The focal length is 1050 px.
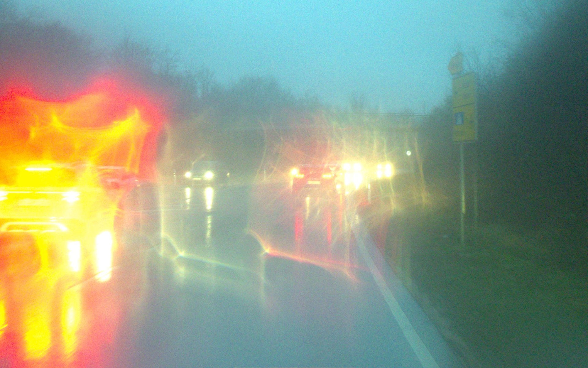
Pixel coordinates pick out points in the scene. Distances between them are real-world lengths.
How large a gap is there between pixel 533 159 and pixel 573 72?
14.2 ft

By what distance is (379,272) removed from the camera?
49.6ft

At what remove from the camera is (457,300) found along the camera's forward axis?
12.3 metres

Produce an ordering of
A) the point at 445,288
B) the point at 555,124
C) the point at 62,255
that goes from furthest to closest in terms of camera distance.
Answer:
the point at 555,124 > the point at 62,255 > the point at 445,288

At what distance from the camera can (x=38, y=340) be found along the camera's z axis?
57.3ft

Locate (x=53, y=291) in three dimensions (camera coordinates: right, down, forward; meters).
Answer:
(-3.99, 1.85, 17.58)

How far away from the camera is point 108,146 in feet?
58.7

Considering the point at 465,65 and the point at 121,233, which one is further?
the point at 465,65

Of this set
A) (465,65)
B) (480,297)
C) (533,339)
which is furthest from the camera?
(465,65)

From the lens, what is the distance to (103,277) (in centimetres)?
1788

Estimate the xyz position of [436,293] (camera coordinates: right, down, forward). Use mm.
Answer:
(1840, 1419, 13321)

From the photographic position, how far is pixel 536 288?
14.0 m

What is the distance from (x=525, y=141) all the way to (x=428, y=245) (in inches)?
370

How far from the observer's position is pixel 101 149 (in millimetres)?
17819

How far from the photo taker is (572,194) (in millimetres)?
24573

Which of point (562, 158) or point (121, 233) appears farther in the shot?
point (562, 158)

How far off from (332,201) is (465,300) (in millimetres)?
29472

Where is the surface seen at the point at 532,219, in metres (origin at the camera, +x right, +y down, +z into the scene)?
(6.52, 1.05, 28.48)

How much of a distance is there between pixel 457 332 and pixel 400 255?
25.7 feet

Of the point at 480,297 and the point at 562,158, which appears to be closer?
the point at 480,297

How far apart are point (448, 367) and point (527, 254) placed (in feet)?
44.0

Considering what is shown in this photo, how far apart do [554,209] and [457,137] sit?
9.18 metres

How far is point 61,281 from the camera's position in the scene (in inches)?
692
